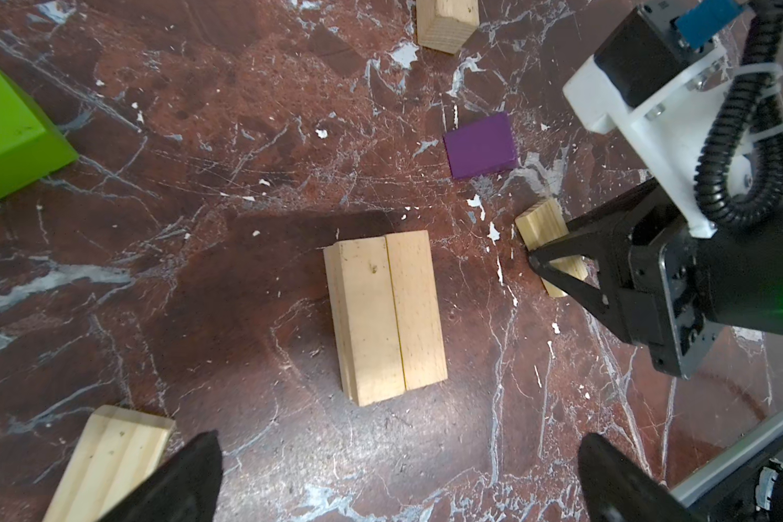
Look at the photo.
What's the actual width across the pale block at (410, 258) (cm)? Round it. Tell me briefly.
The pale block at (410, 258) is approximately 2 centimetres in width.
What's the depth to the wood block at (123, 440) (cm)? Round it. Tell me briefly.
The distance from the camera to the wood block at (123, 440) is 14 centimetres.
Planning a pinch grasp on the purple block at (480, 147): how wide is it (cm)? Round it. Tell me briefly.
A gripper closing on the purple block at (480, 147) needs an opening of about 4 centimetres.
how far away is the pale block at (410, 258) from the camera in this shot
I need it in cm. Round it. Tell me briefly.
The pale block at (410, 258) appears at a camera distance of 19 centimetres.
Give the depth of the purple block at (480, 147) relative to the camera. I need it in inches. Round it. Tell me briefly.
Relative to the camera, the purple block at (480, 147) sits at a depth of 9 inches.
